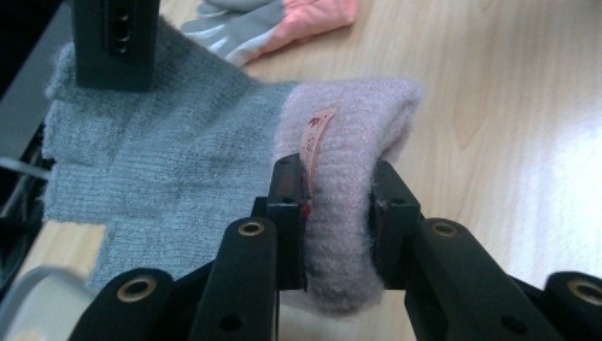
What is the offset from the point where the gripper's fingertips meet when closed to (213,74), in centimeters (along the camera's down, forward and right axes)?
(-4.7, 1.4, -4.6)

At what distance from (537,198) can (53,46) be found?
1748 mm

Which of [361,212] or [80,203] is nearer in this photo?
[361,212]

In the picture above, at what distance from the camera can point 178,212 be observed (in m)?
0.118

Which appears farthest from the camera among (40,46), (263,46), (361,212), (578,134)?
(40,46)

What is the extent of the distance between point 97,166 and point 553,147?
10.21 inches

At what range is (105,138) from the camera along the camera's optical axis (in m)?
0.117

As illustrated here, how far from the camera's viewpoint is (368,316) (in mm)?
209

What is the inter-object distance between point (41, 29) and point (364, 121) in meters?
1.789

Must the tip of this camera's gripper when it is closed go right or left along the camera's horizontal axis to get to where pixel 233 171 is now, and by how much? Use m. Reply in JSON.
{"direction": "left", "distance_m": 0.036}

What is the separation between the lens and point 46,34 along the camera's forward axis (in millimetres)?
1305

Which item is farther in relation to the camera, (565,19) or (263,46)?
(263,46)

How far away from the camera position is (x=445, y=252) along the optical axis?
0.063 metres

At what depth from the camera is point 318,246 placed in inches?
3.51

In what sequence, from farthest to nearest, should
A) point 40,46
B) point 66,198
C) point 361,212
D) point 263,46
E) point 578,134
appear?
point 40,46, point 263,46, point 578,134, point 66,198, point 361,212

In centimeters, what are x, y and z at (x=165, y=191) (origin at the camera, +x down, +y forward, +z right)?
(0.8, 11.8, -5.2)

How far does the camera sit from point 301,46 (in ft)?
1.086

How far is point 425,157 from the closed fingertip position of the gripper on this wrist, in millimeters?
148

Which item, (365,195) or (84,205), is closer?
(365,195)

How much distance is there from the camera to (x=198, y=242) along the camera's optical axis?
4.44 inches

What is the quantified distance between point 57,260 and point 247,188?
0.390m

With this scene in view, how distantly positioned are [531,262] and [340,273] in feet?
0.538

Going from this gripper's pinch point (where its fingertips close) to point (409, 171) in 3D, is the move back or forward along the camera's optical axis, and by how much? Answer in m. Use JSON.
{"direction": "forward", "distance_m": 0.121}

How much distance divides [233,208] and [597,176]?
8.58 inches

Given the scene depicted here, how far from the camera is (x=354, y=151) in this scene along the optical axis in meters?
0.094

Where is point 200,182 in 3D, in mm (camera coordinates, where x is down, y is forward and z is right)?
(4, 119, -39)

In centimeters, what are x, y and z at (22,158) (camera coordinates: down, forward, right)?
(-5.2, 127.6, -116.4)
